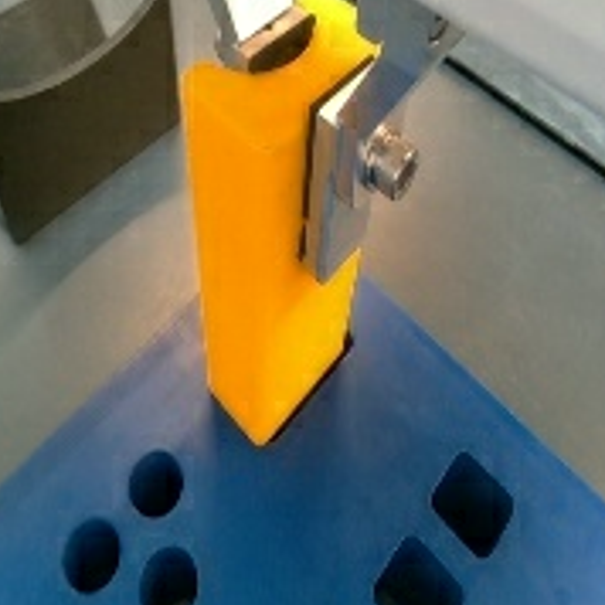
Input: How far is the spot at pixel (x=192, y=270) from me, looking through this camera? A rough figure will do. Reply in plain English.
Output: From where the picture was taken, the spot at pixel (x=192, y=270) is about 29 cm away.
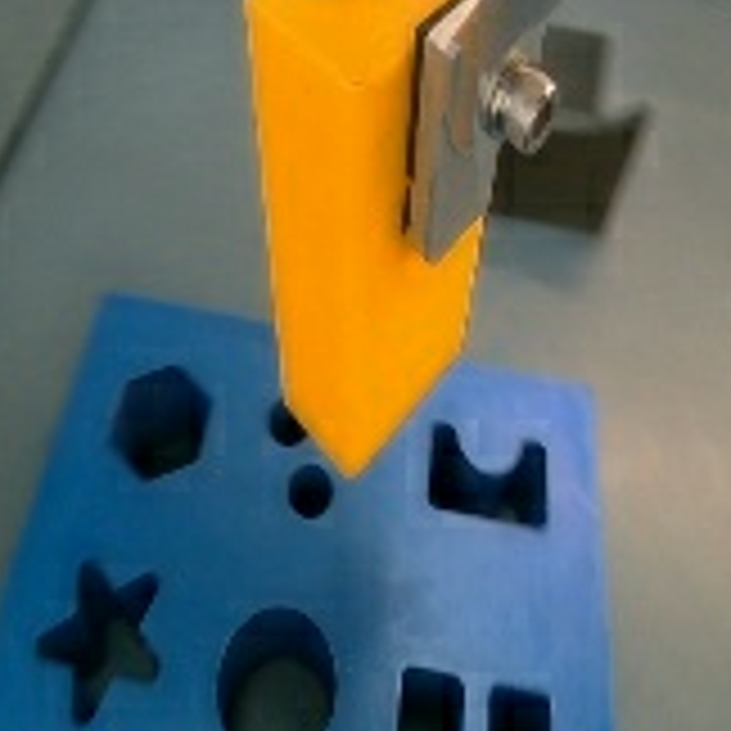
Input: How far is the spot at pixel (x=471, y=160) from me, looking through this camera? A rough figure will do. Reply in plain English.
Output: From where the picture was taken, the spot at pixel (x=471, y=160) is about 13 cm away.
